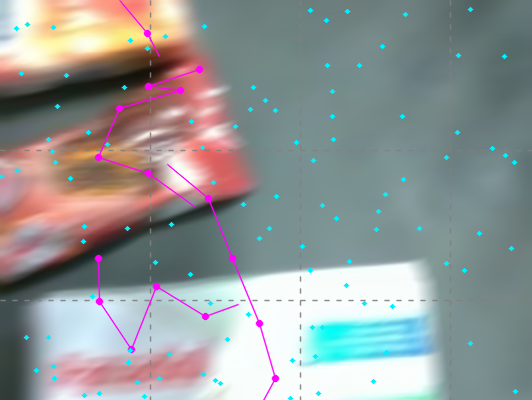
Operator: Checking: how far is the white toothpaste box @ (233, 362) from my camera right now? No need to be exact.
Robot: 19 cm.
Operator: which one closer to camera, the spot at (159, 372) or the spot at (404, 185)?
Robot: The spot at (159, 372).
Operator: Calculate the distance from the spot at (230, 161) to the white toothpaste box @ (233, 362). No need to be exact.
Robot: 7 cm.
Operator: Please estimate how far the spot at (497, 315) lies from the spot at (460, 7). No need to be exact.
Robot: 11 cm.
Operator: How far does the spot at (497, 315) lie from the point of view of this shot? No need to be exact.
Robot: 22 cm.
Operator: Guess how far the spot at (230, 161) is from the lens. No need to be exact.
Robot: 22 cm.
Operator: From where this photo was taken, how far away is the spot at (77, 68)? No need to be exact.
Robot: 22 cm.
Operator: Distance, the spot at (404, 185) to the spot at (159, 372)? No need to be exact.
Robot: 10 cm.
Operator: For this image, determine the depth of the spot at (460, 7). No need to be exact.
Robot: 24 cm.
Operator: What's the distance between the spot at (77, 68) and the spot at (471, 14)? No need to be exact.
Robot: 14 cm.
